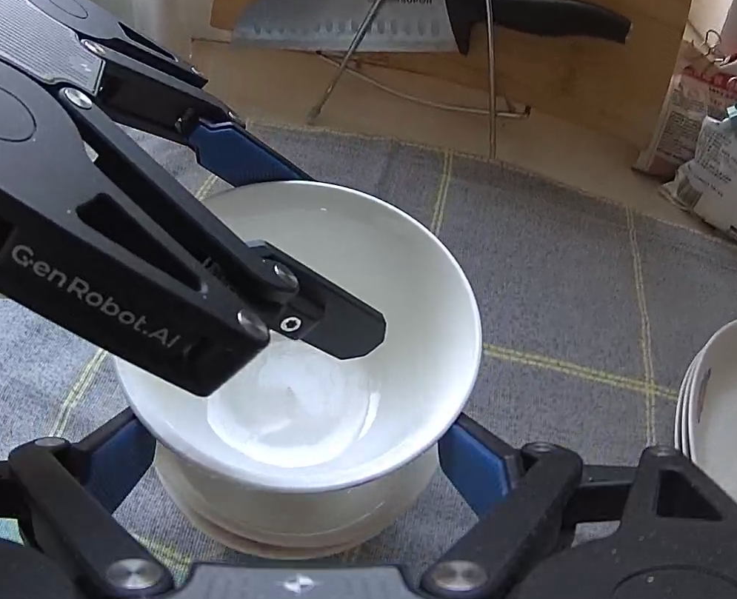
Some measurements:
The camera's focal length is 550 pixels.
**Question:** depth from camera for the white bowl at 418,323
In cm, please.
**Answer:** 16.7

